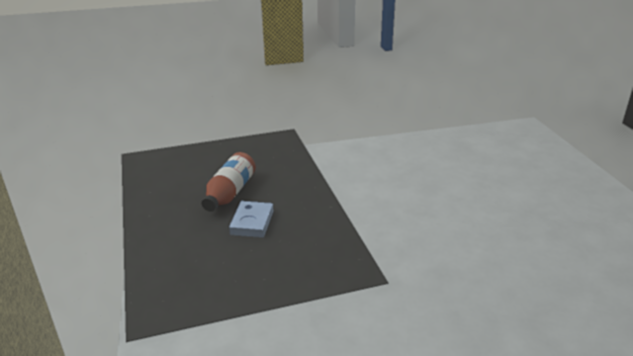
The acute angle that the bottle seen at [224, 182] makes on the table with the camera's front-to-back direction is 18 deg.
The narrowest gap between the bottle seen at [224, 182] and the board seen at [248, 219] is 20 mm.
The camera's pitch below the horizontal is 31 deg.
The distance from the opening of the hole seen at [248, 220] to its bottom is 3 mm.
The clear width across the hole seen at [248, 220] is 32 mm.
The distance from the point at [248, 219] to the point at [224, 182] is 95 mm.
